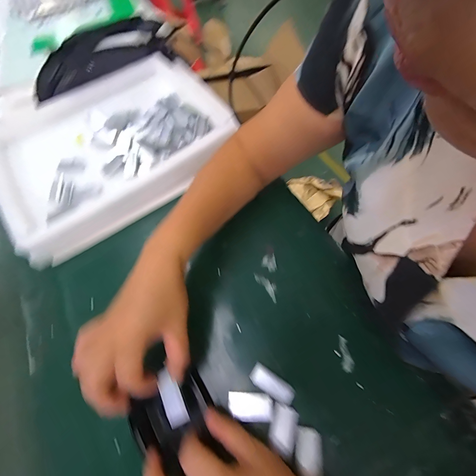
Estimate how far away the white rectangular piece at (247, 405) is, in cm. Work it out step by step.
Edges: (228, 407), (273, 407)
Actual size: about 4.7 cm
Size in the image = 273 - 228 = 45 px
Focal length: about 260 px
Depth = focal length * actual size / size in the image = 260 * 4.7 / 45 = 27.2 cm
